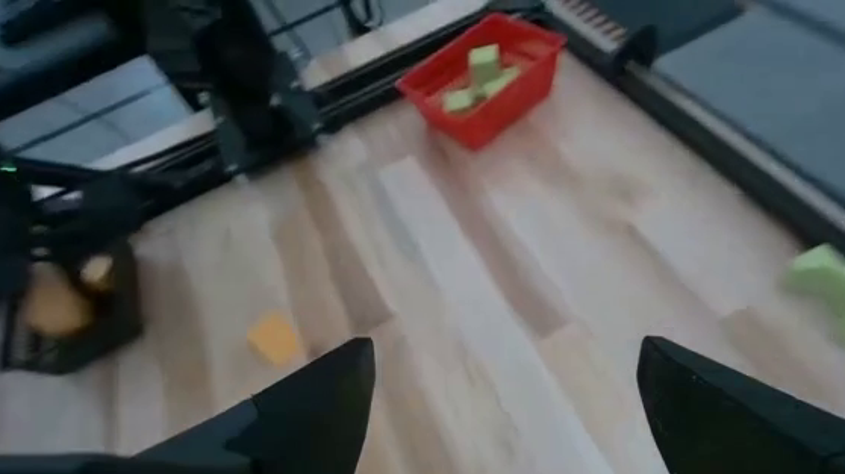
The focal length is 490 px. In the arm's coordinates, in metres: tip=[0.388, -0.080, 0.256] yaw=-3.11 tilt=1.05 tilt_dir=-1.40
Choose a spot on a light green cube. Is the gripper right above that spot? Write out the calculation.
Light green cube: at (824, 274)
Where the gripper would land: below the picture
Offset right in the picture: about 0.199 m
Offset up in the picture: about 0.166 m
Picture right, in the arm's axes = (cos(yaw), sin(yaw)) = (cos(-3.11), sin(-3.11)) = (-1.000, -0.032)
Picture up, in the arm's axes = (-sin(yaw), cos(yaw)) = (0.032, -1.000)
Move = offset right * picture right + offset up * picture up = 0.199 * (-1.000, -0.032) + 0.166 * (0.032, -1.000) = (-0.194, -0.172) m
Target = tip + move = (0.388, -0.080) + (-0.194, -0.172) = (0.194, -0.252) m
Distance to move = sqrt((-0.194)^2 + (-0.172)^2) = 0.259 m
Lined up (within 0.02 m)? 0.259 >= 0.02, so no
